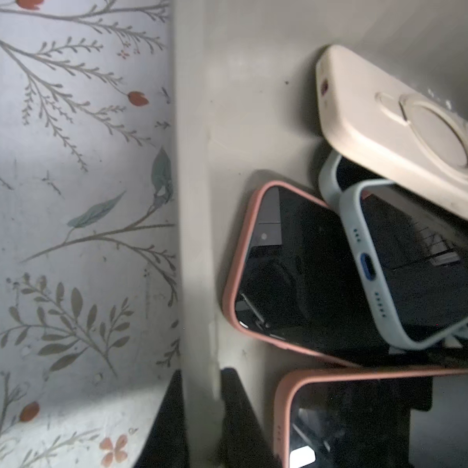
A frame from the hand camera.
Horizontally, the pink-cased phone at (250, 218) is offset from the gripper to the right.
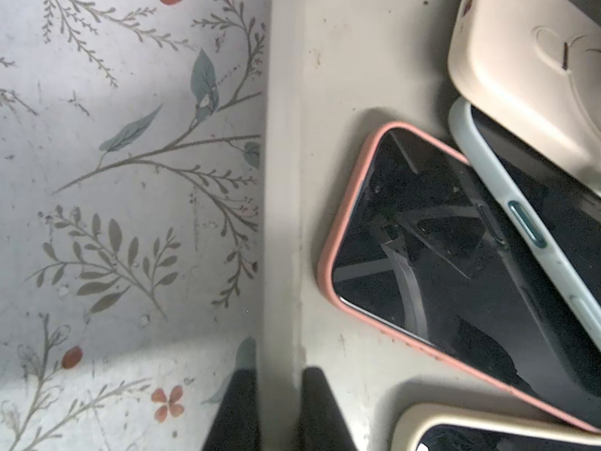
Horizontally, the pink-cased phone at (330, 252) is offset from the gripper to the right.
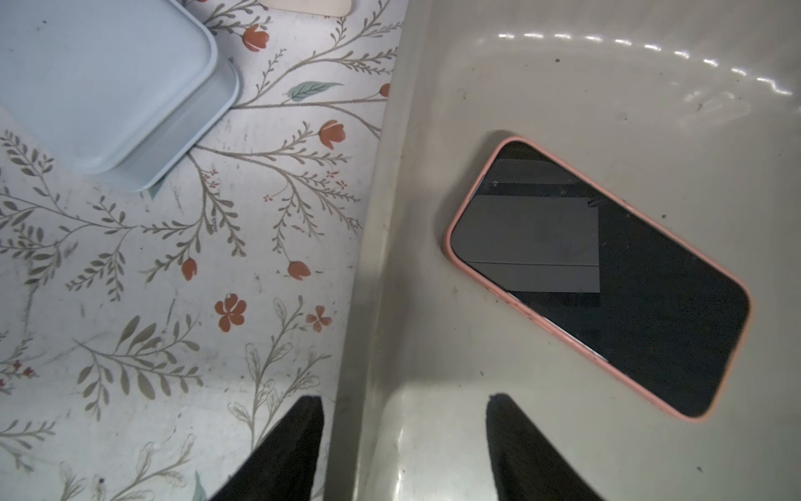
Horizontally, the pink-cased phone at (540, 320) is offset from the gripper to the right.
